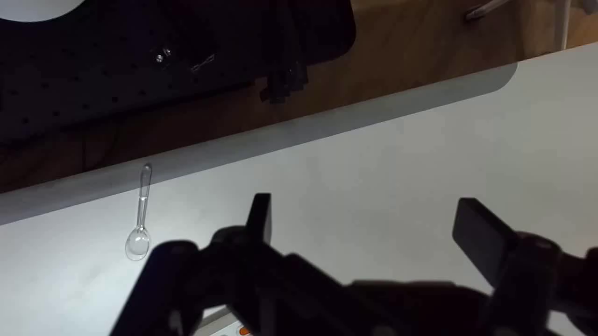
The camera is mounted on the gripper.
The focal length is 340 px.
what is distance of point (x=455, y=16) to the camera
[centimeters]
137.7
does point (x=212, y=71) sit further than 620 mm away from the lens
no
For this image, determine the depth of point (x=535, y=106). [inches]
22.1
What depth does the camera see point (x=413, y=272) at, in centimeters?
54.1
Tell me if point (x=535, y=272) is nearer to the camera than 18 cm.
yes
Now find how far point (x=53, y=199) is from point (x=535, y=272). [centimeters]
48.0
